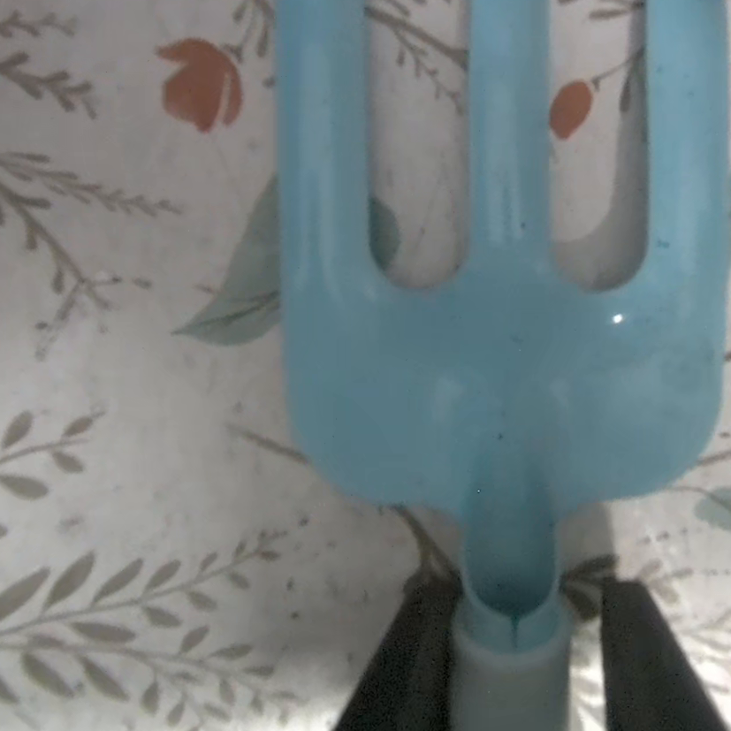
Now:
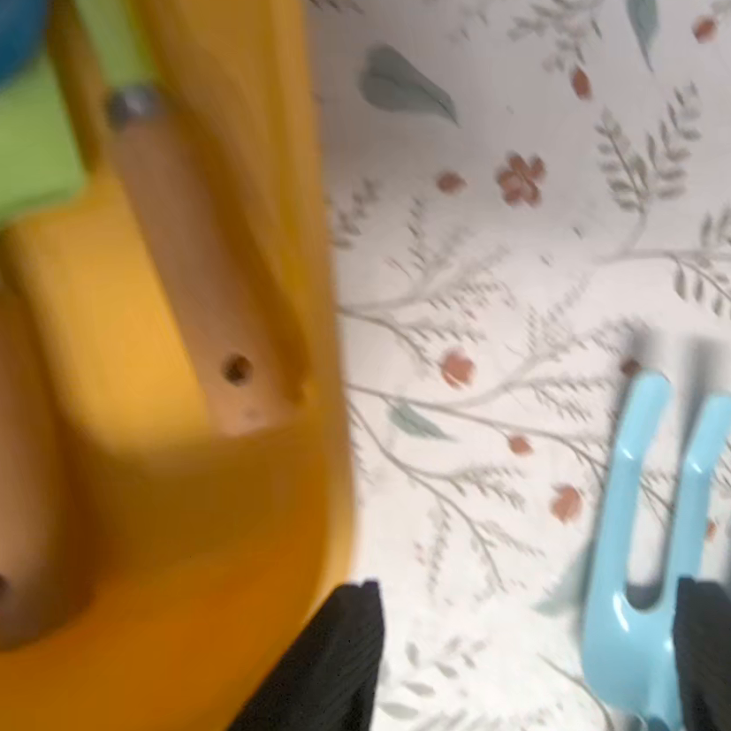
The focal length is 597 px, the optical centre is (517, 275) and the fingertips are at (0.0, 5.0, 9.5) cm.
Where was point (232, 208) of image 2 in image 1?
out of view
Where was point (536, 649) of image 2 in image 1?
[218, 416]
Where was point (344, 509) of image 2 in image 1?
out of view
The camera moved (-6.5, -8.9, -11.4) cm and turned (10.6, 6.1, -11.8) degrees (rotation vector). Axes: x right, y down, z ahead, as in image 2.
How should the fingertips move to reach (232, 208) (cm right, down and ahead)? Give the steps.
Match in image 1: out of view, so can't triangulate
Depth by eye ≈ 16.0 cm
Right of the camera = (x - centre x) × depth / focal length = (232 - 517) × 16.0 / 597 = -7.6 cm
Down from the camera = (y - centre y) × depth / focal length = (208 - 275) × 16.0 / 597 = -1.8 cm
Offset = (right, down, depth) - fingertips = (-7.6, -1.8, 16.0) - (0.0, 5.0, 9.5) = (-7.6, -6.8, 6.5) cm
Between the fingers? no
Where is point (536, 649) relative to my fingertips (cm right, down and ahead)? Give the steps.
Match in image 1: (218, 416)
Lens distortion: small
Without the rotation = (218, 416) rotated by (-10.6, -6.1, 11.8) degrees = (76, 471)
Parallax in x = 76 - 536 = -460 px
Pixels from centre = 76 - 517 = -441 px
Depth = (focal length × move right - pixels from centre × move ahead) / parallax = (597 × (-6.5) - (-441) × (-11.4)) / (-460) = (-3880.5 - 5027.4) / (-460) = -8907.9 / (-460) = 19.4 cm
Right of the camera ≈ 0.6 cm
Down from the camera ≈ 11.4 cm
Offset = (right, down, depth) - fingertips = (0.6, 11.4, 19.4) - (0.0, 5.0, 9.5) = (0.6, 6.4, 9.9) cm
Between the fingers? no
